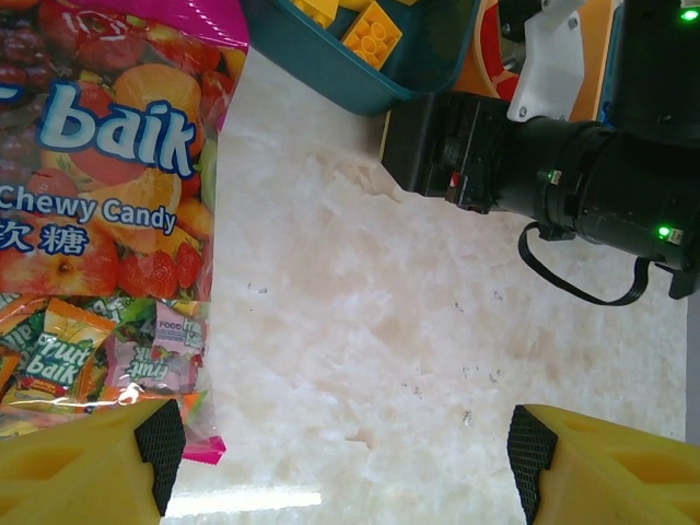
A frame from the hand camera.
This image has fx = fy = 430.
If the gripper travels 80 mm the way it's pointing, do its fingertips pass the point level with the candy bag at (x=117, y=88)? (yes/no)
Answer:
No
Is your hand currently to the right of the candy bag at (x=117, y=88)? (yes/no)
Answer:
Yes
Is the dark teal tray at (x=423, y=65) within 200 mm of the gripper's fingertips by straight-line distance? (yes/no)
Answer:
No
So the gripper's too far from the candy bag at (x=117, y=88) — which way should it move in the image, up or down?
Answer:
Up
